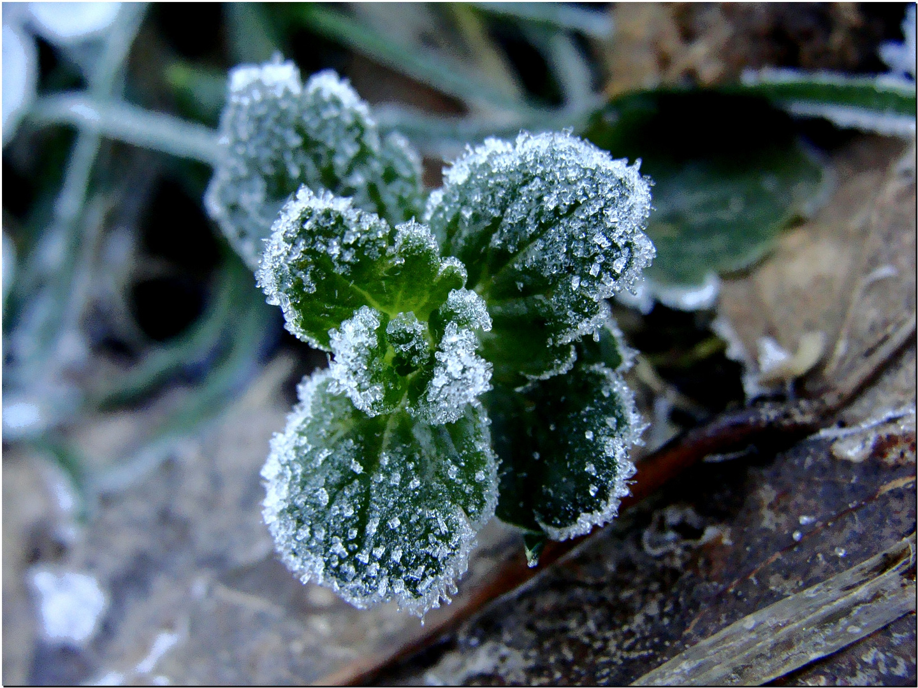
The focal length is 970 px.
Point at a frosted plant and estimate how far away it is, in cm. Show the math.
Location: (438, 341)
Endpoints: (337, 80), (452, 594)
Span in the image = sqrt((452 - 337)^2 + (594 - 80)^2) = 527 px
True span: about 2.0 cm
Depth = focal length * true span / span in the image = 970 * 2.0 / 527 = 3.7 cm
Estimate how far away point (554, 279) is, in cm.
3.6
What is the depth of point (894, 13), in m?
0.054
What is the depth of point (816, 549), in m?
0.040
